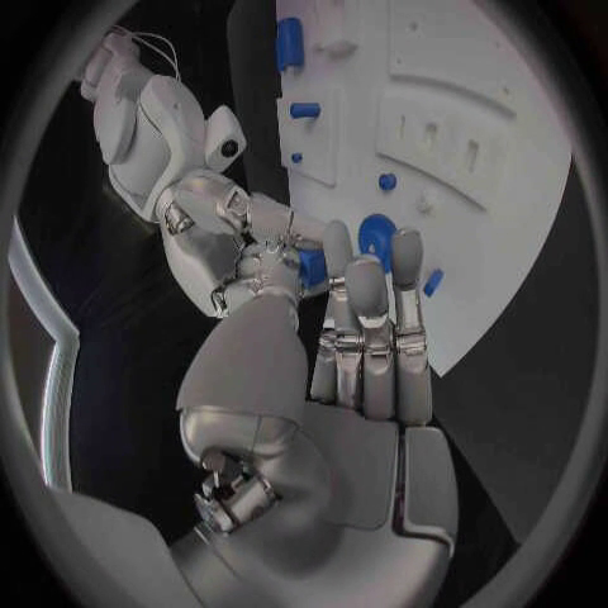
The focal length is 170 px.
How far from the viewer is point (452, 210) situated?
0.352ft

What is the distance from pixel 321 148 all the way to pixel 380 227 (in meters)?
0.12

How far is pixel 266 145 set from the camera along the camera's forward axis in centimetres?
33.3

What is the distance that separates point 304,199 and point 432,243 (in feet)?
0.75

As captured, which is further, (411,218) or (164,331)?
(164,331)

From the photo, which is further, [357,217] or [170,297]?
[170,297]

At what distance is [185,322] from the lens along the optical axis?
0.71m

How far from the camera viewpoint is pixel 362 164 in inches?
6.49

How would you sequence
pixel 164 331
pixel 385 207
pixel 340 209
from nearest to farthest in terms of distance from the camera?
pixel 385 207 < pixel 340 209 < pixel 164 331

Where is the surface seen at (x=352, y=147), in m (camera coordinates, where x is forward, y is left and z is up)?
(0.164, -0.052, 0.147)

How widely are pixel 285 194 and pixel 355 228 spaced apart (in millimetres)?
217

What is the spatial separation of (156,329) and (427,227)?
1057 mm

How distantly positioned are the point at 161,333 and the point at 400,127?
3.336ft

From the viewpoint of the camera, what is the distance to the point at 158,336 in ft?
2.17

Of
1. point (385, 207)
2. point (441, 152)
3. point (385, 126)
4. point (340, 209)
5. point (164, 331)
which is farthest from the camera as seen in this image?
point (164, 331)

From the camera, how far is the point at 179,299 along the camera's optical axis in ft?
2.58

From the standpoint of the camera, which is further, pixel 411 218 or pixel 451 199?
pixel 411 218

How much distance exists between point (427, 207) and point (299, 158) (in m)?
0.19

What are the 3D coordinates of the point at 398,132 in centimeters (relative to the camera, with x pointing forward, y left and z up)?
(11.1, -8.0, 12.3)

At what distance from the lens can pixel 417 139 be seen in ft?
0.33

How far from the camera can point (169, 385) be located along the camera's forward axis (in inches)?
21.45

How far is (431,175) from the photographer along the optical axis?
106mm

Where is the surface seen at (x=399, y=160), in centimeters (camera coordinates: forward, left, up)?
(12.6, -8.6, 10.9)
